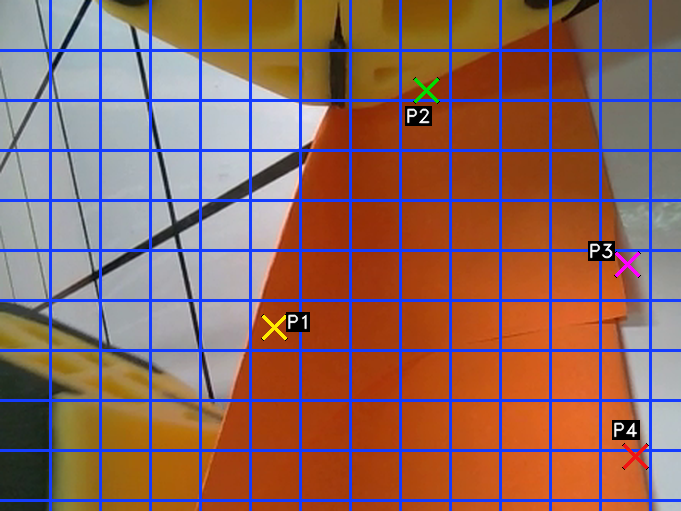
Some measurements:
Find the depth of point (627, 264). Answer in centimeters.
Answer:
Along the camera's viewing axis, point (627, 264) is 9.0 cm out.
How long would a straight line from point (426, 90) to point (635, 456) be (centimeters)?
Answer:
The straight-line distance between point (426, 90) and point (635, 456) is 7.1 cm.
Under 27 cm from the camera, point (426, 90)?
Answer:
yes
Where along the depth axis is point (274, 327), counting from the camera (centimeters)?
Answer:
Point (274, 327) has a depth from the camera of 11.2 cm.
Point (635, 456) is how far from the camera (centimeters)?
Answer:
Point (635, 456) lies at roughly 9.2 cm from the camera.
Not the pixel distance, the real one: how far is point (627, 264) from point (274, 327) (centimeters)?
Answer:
The real-world distance between point (627, 264) and point (274, 327) is approximately 6.1 cm.
